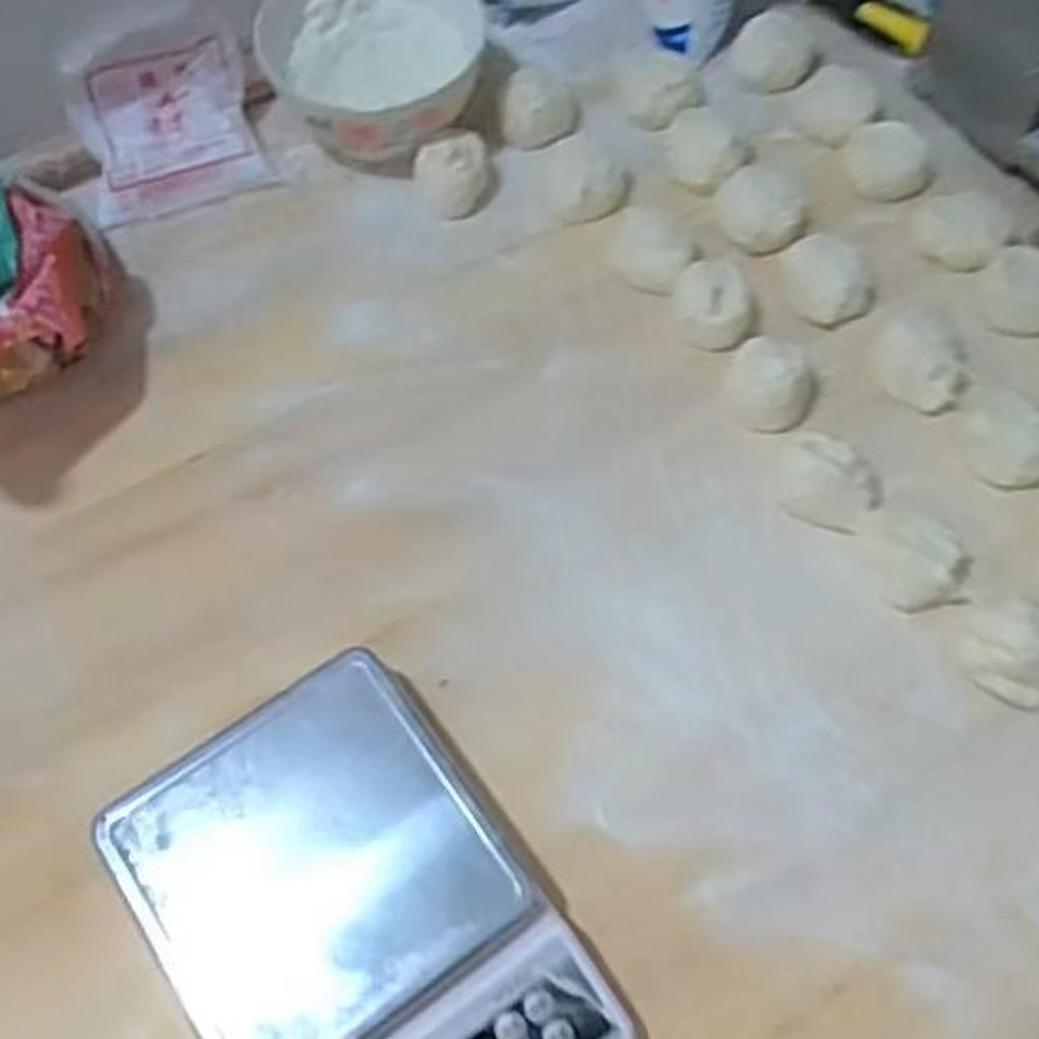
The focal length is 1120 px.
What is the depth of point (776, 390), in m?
0.608
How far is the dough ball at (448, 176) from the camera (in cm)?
69.4
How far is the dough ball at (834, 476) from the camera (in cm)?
59.5
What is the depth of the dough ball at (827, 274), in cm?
66.1
